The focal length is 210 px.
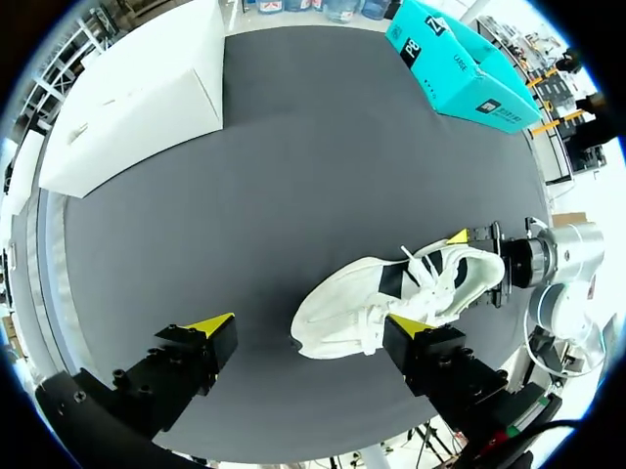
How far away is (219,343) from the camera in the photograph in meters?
0.08

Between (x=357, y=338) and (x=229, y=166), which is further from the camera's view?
(x=229, y=166)

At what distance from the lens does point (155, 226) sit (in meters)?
0.25

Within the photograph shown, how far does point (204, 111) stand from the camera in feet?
0.68

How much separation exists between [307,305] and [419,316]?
0.415 ft

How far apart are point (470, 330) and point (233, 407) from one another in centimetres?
47.8

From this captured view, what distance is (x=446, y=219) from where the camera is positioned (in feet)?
0.97

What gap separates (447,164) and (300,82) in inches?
11.80

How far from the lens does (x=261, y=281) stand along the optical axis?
0.864 feet

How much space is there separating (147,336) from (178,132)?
0.33 m

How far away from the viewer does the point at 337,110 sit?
0.28 meters

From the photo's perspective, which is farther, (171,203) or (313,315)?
(171,203)

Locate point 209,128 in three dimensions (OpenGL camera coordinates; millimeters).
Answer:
(-151, 165, -249)

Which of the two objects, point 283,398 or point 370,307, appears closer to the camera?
point 370,307

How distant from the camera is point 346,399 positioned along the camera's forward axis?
0.27 metres

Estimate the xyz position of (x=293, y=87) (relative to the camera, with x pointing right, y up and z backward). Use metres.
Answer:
(-0.029, 0.255, -0.277)

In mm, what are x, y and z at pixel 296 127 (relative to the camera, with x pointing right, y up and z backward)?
(-22, 166, -275)

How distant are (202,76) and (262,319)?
31.3 centimetres

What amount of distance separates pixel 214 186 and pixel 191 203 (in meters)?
0.04

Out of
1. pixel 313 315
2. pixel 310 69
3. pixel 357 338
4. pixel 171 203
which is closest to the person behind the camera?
pixel 357 338

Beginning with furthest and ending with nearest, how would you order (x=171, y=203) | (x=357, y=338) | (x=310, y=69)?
(x=310, y=69), (x=171, y=203), (x=357, y=338)

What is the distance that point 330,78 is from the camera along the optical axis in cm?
28.5

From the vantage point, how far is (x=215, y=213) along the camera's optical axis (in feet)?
0.85
